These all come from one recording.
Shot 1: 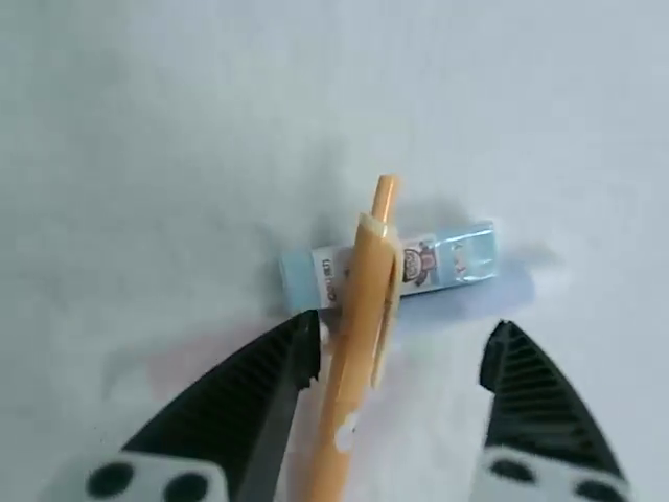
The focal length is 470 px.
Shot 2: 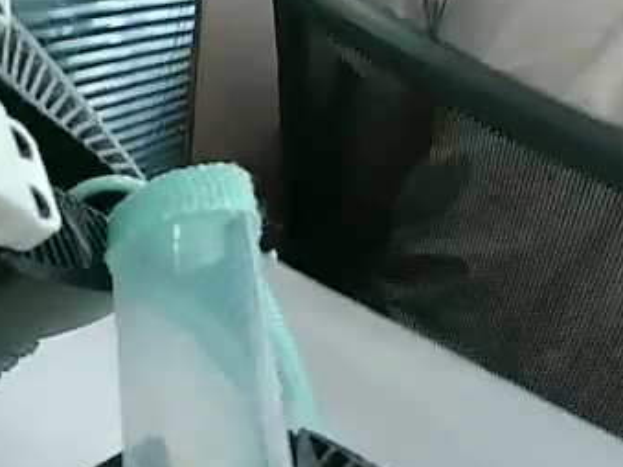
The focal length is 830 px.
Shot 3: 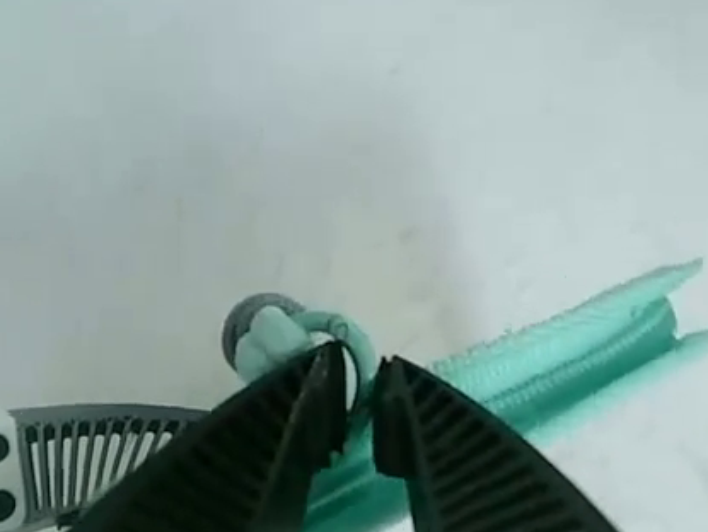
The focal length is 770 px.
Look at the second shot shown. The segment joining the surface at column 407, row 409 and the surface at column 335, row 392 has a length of 5.0 cm.
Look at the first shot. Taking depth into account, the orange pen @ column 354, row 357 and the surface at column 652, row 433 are 11.0 cm apart.
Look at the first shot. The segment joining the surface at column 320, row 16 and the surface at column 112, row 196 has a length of 8.0 cm.
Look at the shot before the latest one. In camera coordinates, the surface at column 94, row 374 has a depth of 52.7 cm.
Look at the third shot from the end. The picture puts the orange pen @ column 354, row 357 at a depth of 14.2 cm.
